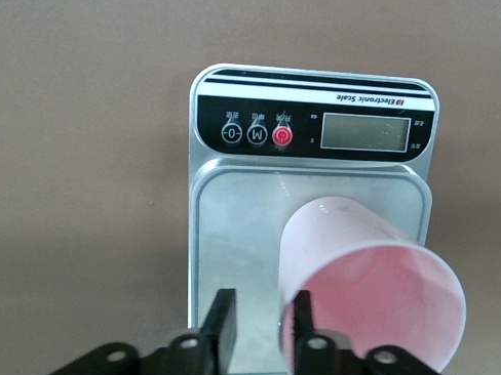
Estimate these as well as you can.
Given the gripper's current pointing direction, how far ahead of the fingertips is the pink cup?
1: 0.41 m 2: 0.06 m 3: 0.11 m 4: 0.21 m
2
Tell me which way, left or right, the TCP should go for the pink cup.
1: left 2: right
2
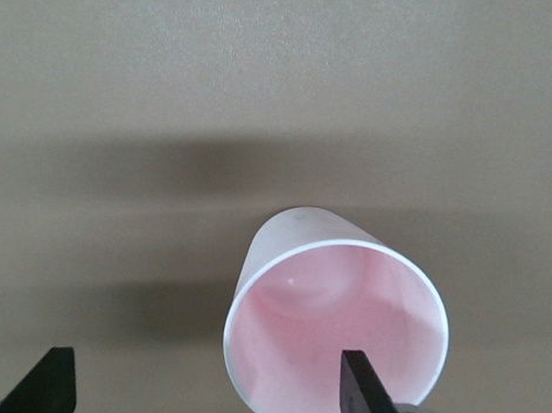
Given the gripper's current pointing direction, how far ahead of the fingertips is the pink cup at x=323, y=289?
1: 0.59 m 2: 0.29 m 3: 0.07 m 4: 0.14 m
3
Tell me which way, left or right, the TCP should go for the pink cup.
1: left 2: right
2
